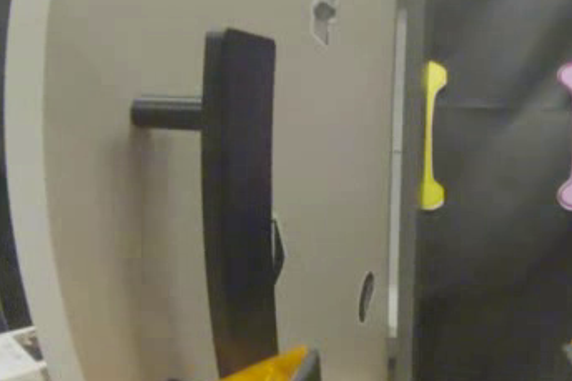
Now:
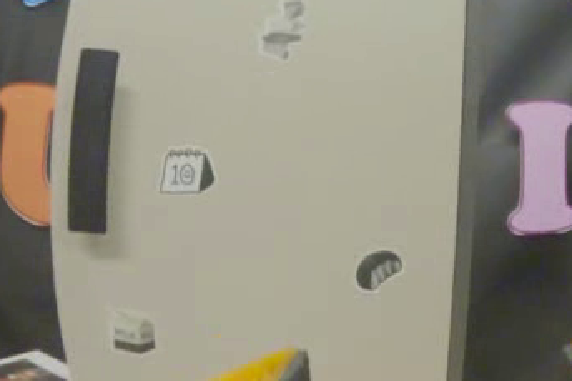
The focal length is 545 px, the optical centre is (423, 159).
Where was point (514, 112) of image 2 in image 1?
[567, 73]
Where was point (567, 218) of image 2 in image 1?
out of view
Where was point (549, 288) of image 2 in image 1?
out of view
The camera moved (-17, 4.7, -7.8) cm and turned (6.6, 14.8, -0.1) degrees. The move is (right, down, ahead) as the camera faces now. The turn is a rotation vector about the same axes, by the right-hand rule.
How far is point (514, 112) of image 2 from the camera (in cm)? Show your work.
In image 1: (567, 73)
Lens distortion: too large to triangulate
Depth ≈ 107.5 cm
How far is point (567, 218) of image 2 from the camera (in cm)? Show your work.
In image 1: out of view, so can't triangulate
Depth ≈ 108.1 cm
